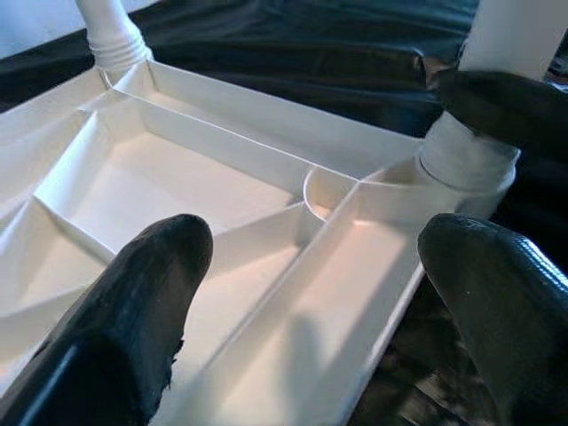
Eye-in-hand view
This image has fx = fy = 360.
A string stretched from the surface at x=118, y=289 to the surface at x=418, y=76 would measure 0.28 metres.
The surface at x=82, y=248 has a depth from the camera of 0.19 metres.
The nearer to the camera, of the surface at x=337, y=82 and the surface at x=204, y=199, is the surface at x=204, y=199.
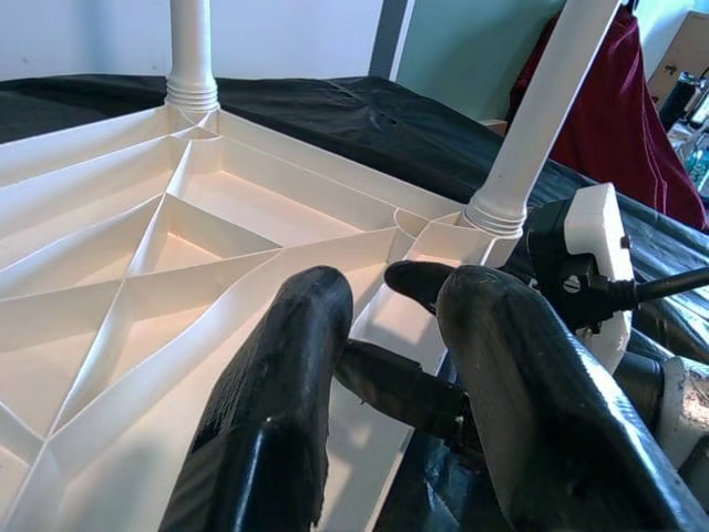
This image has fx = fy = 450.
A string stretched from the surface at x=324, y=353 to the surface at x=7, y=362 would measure 0.20 metres.
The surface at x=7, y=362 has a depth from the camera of 0.20 metres.
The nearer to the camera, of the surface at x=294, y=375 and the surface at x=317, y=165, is the surface at x=294, y=375.
